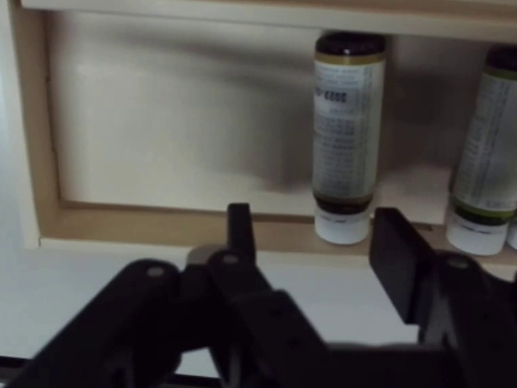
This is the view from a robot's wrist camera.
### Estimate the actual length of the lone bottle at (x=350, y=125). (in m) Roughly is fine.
0.08 m.

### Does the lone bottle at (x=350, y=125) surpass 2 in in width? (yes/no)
No.

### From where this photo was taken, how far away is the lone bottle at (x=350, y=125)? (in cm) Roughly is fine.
18 cm.

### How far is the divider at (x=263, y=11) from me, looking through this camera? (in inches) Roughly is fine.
6 in.

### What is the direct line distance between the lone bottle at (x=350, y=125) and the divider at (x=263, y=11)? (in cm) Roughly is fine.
5 cm.

